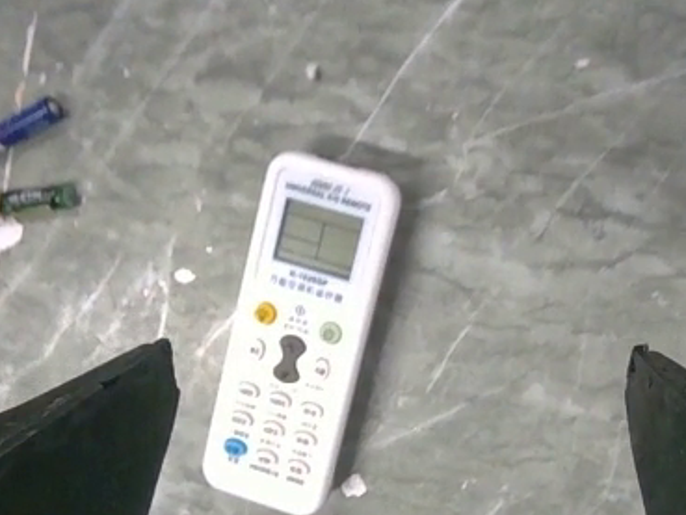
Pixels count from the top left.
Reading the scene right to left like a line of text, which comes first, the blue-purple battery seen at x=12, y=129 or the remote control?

The remote control.

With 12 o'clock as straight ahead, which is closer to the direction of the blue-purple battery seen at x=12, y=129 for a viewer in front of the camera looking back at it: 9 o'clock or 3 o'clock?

3 o'clock.

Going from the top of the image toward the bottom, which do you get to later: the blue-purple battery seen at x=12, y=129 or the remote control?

The remote control.

